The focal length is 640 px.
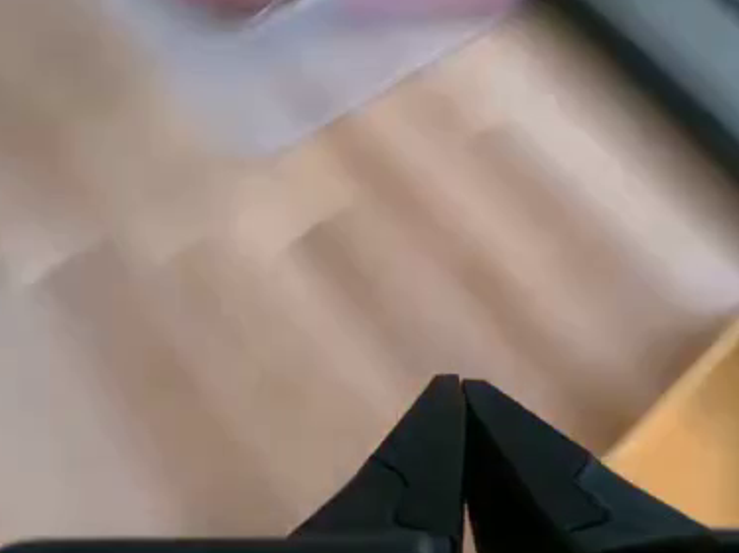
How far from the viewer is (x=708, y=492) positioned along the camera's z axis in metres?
0.233

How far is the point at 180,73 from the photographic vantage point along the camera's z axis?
300 millimetres

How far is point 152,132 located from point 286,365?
121mm

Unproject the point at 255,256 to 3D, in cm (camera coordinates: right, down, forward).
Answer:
(-4.6, -0.8, 26.5)

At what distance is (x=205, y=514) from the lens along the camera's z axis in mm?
224

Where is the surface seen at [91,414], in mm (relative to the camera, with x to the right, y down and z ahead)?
(-100, 50, 236)

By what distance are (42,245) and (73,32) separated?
110mm

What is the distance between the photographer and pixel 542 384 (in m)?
0.250

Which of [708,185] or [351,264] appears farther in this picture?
[708,185]

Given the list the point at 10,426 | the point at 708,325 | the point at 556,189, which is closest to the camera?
the point at 10,426

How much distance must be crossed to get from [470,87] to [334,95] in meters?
0.065

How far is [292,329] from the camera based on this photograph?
0.254m

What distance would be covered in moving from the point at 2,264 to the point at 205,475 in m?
0.116

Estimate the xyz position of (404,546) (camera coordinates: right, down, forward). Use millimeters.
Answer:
(2, 15, 35)

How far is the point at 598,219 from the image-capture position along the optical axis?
0.283m

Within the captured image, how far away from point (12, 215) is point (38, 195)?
0.49 inches

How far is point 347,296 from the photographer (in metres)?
0.261

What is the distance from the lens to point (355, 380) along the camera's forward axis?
247 mm

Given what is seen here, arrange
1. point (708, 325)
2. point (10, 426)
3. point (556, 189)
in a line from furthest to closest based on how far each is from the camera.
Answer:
point (556, 189), point (708, 325), point (10, 426)

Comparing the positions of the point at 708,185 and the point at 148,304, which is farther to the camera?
the point at 708,185

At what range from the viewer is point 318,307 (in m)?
0.258

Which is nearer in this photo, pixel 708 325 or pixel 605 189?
pixel 708 325

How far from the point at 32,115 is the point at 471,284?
202 mm
